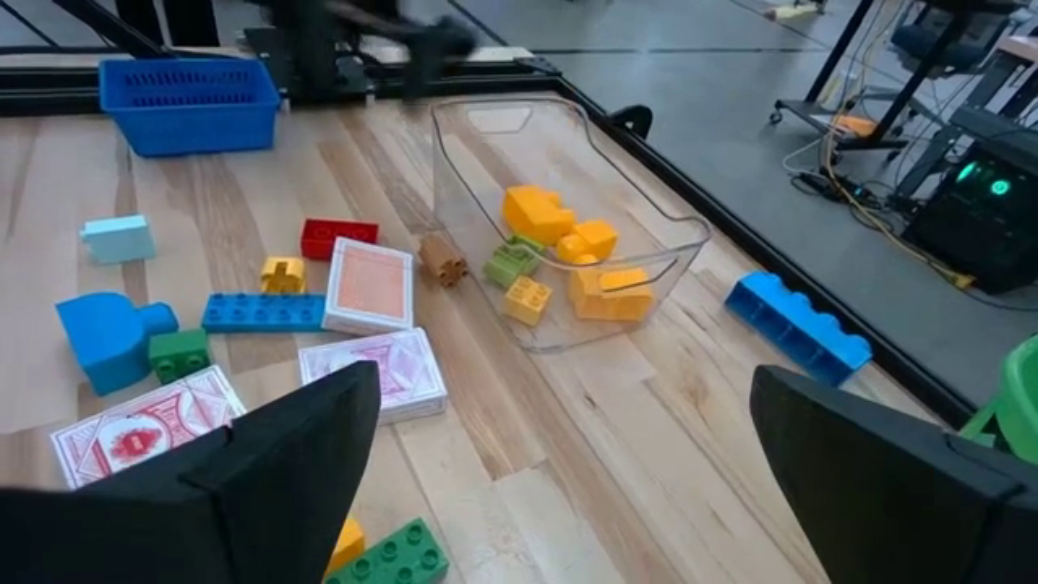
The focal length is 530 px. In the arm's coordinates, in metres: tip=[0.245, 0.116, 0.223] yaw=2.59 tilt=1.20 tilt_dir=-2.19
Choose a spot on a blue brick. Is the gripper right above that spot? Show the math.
Blue brick: pixel (831, 351)
Where the gripper would land: below the picture
Gap right in the picture: about 0.304 m
Gap up in the picture: about 0.244 m
Picture right, in the arm's axes = (cos(yaw), sin(yaw)) = (cos(2.59), sin(2.59)) = (-0.852, 0.524)
Picture up, in the arm's axes = (-sin(yaw), cos(yaw)) = (-0.524, -0.852)
Move = gap right * picture right + gap up * picture up = 0.304 * (-0.852, 0.524) + 0.244 * (-0.524, -0.852) = (-0.387, -0.049) m
New position = tip + move = (0.245, 0.116) + (-0.387, -0.049) = (-0.142, 0.067) m
Length of the move = sqrt((-0.387)^2 + (-0.049)^2) = 0.390 m
Lined up (within 0.02 m)? 0.390 >= 0.02, so no
